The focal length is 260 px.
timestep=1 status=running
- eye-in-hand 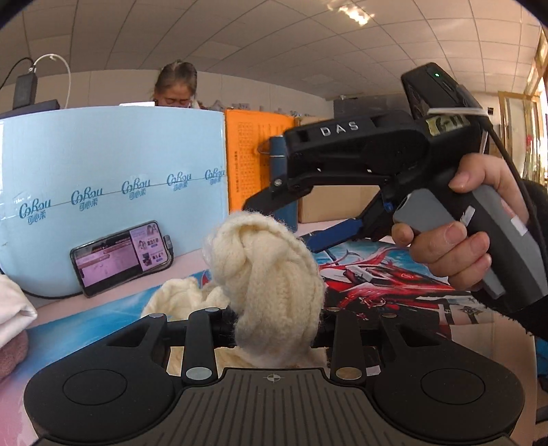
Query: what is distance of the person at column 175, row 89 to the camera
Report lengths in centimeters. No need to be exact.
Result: 80
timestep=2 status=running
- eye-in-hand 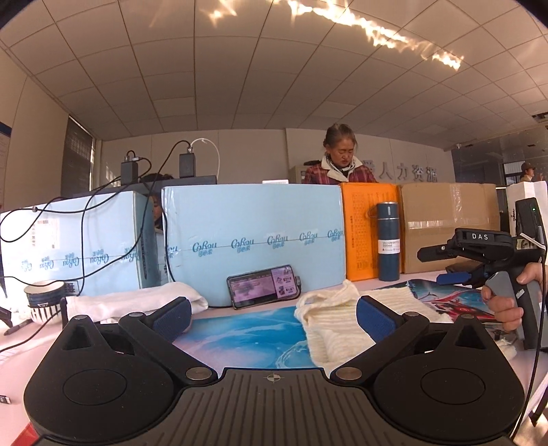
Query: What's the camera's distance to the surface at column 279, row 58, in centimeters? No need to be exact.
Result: 223
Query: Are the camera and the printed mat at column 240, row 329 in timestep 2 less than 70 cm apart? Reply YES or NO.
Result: YES
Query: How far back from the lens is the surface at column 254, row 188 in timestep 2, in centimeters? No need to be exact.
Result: 59
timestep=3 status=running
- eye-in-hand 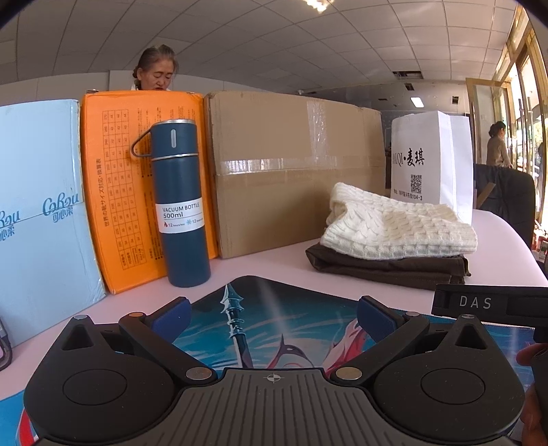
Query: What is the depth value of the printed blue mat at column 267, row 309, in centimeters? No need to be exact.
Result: 27
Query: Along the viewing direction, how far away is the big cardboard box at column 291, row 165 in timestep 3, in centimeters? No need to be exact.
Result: 44
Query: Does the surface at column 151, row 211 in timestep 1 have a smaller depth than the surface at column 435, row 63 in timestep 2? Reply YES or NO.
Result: YES
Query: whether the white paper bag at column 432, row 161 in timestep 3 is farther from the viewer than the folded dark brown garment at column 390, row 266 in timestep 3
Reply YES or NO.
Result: YES
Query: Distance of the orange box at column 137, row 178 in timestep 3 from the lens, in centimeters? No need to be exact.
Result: 32
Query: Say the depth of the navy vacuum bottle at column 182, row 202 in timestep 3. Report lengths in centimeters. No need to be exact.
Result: 31
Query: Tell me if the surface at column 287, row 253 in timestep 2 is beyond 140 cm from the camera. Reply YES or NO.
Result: NO
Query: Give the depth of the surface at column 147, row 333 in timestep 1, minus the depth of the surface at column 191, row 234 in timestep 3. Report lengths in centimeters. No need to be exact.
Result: -25
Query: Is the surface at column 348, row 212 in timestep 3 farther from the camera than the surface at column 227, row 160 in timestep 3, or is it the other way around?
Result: surface at column 227, row 160 in timestep 3
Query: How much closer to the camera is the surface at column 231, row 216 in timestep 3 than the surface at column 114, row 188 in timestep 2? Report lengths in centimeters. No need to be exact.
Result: 8
